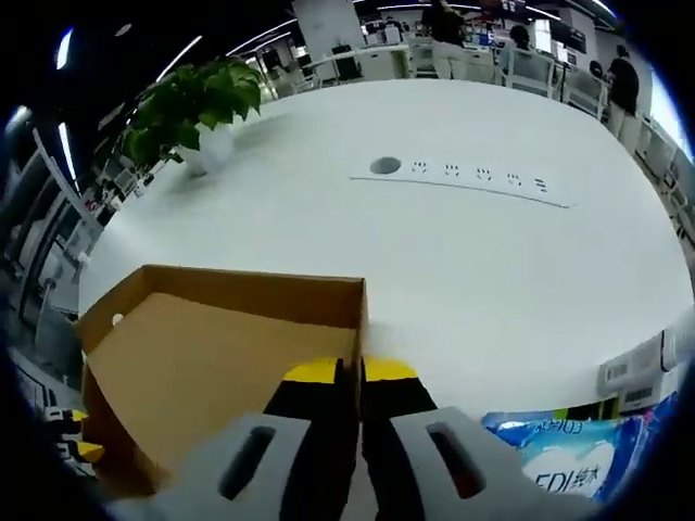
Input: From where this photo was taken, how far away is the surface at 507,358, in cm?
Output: 13.2
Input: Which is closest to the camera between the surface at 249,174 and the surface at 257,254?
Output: surface at 257,254
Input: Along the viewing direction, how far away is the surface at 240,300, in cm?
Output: 18.1
